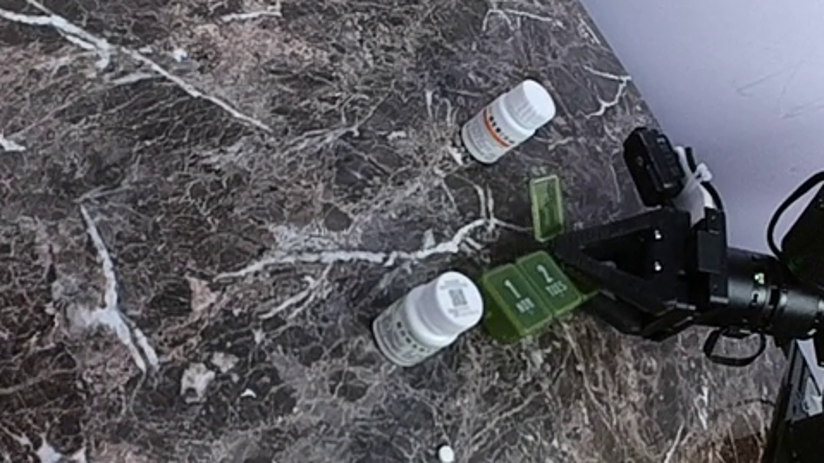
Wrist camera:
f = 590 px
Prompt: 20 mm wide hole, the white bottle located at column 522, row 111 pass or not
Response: Nope

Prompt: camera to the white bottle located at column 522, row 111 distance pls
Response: Maybe 357 mm.

